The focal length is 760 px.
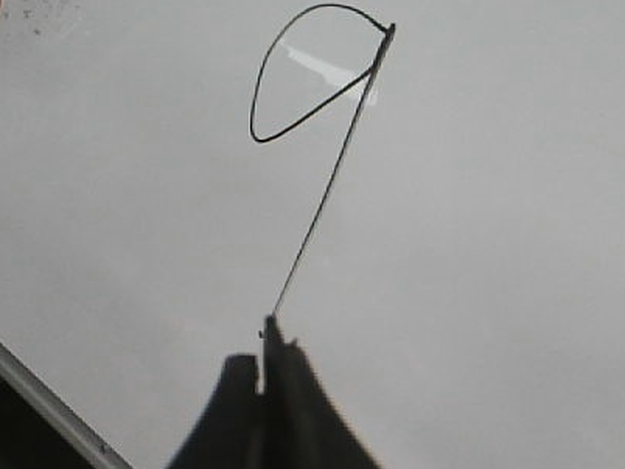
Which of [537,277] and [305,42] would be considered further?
[305,42]

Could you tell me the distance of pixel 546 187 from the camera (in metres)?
0.388

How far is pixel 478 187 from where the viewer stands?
404 mm

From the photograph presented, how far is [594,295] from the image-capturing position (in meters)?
0.374

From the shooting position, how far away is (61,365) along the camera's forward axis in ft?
1.752

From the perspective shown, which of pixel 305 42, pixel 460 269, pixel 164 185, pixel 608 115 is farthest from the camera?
pixel 164 185

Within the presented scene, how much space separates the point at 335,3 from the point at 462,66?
8.9cm

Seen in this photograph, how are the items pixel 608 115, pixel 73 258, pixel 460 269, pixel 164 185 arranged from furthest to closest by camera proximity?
pixel 73 258
pixel 164 185
pixel 460 269
pixel 608 115

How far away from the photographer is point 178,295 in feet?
1.612

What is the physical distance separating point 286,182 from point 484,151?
11.8cm

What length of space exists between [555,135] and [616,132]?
1.06 inches

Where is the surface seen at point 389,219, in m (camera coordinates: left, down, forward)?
(-0.042, -0.008, 0.427)

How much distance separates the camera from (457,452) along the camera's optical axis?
1.324 ft

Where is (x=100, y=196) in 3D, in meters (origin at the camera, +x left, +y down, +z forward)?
(0.148, -0.026, 0.525)

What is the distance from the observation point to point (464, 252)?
40.6 cm

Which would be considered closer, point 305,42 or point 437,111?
point 437,111

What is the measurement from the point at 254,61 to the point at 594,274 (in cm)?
23.3

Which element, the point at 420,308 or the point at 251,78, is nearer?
the point at 420,308

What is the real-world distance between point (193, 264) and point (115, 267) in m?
0.065

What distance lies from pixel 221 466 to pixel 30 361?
51.0cm

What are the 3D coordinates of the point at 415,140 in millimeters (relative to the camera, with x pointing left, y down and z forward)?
(-56, -52, 422)

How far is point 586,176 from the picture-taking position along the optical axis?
379 millimetres

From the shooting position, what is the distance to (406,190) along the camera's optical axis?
42.3 centimetres
